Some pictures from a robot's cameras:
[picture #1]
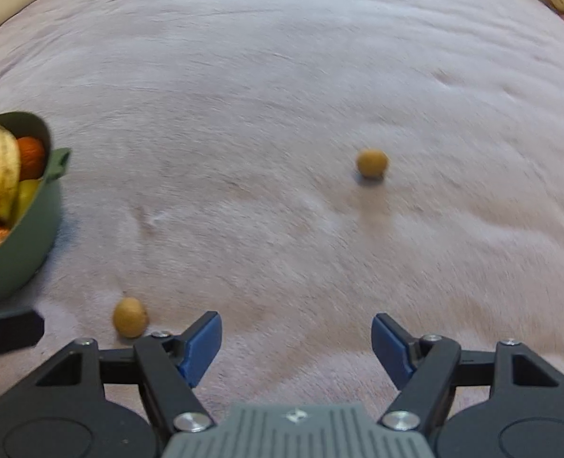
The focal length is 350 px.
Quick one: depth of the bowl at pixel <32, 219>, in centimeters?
21.7 centimeters.
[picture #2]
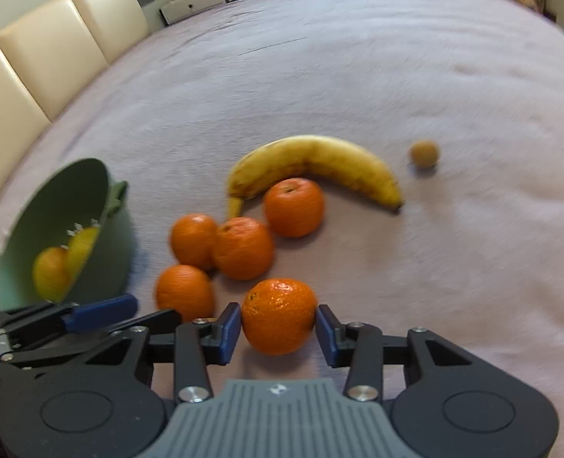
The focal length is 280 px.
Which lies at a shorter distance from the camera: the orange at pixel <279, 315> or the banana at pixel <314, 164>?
The orange.
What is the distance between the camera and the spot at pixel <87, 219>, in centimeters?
30.7 centimeters.
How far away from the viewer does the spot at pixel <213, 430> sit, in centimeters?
4.2 centimeters.
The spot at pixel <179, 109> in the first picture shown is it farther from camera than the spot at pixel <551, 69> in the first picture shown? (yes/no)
No.
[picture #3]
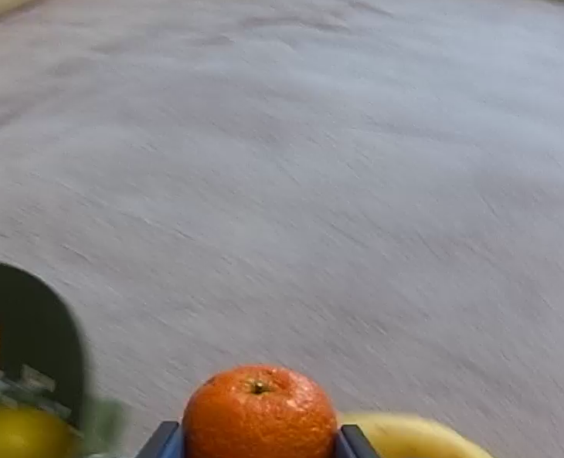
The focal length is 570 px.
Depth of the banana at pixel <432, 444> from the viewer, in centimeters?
26.4 centimeters.
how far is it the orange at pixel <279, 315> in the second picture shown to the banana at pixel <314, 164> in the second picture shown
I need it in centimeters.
13.9 centimeters.
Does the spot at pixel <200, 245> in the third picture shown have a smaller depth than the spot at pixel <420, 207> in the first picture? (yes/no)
No.
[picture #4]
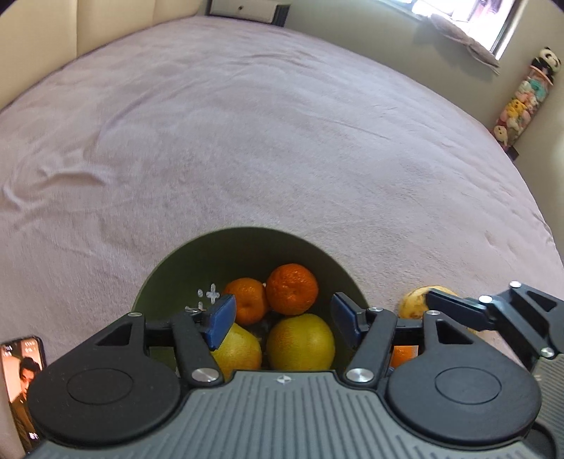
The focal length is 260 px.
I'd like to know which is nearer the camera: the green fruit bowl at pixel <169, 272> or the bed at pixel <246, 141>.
The green fruit bowl.
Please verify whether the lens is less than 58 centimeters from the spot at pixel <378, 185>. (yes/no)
Yes.
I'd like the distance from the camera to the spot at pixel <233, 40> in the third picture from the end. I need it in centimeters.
61.4 centimeters.
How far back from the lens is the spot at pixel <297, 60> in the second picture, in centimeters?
42.3 centimeters.
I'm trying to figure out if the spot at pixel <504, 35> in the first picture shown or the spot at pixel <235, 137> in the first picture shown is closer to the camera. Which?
The spot at pixel <235, 137> in the first picture shown.
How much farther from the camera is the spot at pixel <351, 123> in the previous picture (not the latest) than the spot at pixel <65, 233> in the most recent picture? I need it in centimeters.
39.0 centimeters.
